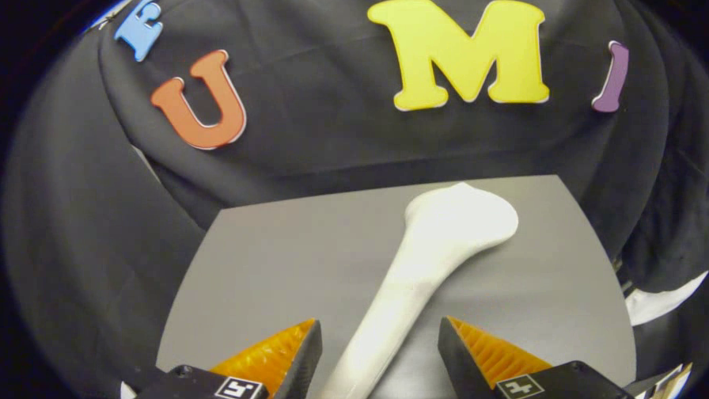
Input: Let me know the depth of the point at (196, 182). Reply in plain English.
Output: I'd say 76.3 cm.
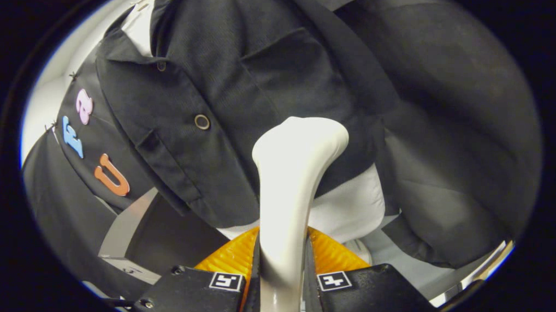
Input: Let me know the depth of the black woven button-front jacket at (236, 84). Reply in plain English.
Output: I'd say 20.0 cm.
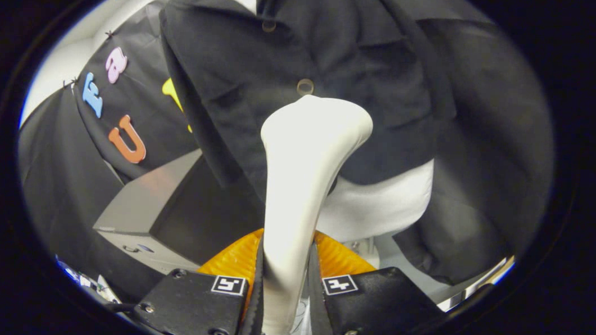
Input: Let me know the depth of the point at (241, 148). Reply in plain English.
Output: I'd say 29.0 cm.
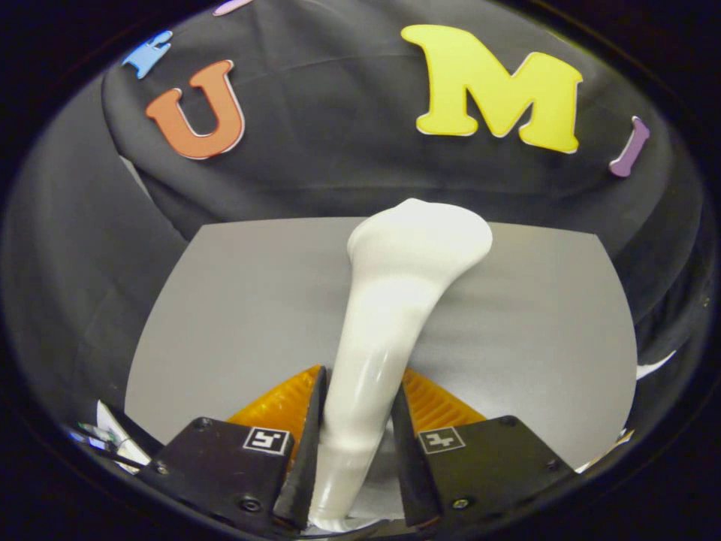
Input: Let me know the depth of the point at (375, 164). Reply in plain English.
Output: I'd say 49.2 cm.
